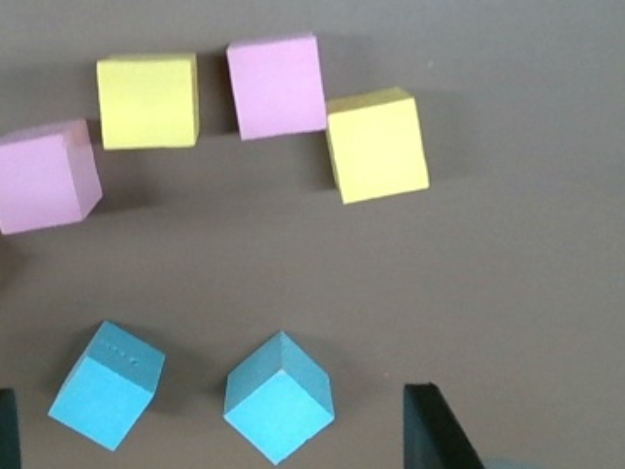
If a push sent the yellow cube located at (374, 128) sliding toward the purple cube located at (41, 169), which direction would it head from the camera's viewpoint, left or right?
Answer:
left
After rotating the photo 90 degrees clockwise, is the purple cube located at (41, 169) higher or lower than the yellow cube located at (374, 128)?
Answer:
higher
